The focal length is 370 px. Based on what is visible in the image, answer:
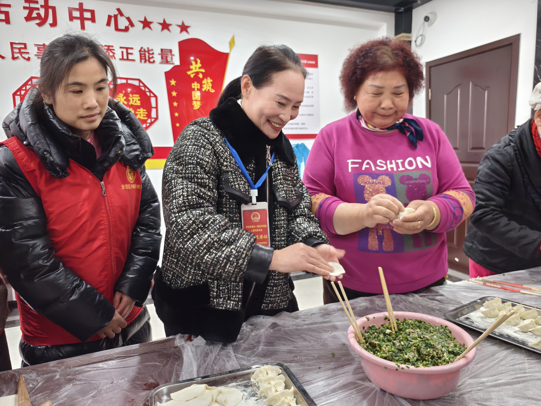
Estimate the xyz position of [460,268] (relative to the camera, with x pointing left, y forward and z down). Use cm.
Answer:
(-209, 403, 72)

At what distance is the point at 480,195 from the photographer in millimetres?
1958

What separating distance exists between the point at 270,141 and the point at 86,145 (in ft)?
2.15

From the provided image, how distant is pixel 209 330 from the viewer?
112 cm

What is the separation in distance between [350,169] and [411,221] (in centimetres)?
34

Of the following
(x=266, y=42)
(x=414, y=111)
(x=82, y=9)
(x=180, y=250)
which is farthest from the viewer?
(x=414, y=111)

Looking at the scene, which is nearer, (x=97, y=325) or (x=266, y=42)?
(x=97, y=325)

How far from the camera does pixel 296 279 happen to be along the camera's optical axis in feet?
13.4

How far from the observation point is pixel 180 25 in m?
3.23

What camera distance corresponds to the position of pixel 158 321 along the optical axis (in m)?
3.17

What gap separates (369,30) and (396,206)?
130 inches

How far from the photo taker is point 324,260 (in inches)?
43.6

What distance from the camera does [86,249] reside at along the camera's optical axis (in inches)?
51.8

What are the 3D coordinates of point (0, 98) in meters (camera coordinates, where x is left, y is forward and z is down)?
(2.08, 2.82, -0.81)

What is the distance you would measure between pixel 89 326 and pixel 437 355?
1081mm

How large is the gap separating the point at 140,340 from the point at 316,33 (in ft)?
10.9

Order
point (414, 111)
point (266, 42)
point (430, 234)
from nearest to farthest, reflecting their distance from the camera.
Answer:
point (430, 234) → point (266, 42) → point (414, 111)

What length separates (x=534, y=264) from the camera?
1.91 m

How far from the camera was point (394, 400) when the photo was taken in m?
0.87

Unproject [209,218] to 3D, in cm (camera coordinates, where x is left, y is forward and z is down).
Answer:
(17, 102, 4)

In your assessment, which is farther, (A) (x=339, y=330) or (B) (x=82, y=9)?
(B) (x=82, y=9)

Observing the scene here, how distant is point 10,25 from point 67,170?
2.31 meters

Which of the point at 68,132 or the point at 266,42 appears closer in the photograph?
the point at 68,132
